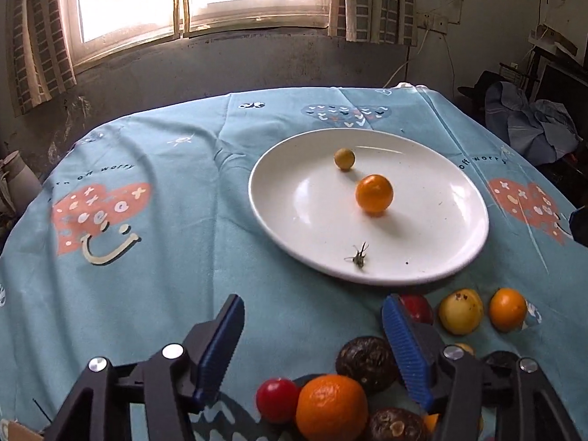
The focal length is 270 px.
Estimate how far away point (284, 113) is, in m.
0.454
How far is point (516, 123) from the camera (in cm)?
79.6
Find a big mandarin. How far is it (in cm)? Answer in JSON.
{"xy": [331, 410], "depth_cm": 12.2}
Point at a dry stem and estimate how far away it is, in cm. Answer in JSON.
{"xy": [359, 257], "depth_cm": 23.6}
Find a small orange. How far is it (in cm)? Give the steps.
Location: (373, 192)
Endpoints: (360, 180), (388, 208)
Size in the image = √((388 − 360)² + (208 − 180)²) = 40 px
Physical size ≈ 3.9 cm
Distance from the camera = focal length × physical size / size in the image = 270 × 3.9 / 40 = 26.3 cm
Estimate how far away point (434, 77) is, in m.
1.061
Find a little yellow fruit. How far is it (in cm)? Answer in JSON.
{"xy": [345, 158], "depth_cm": 32.7}
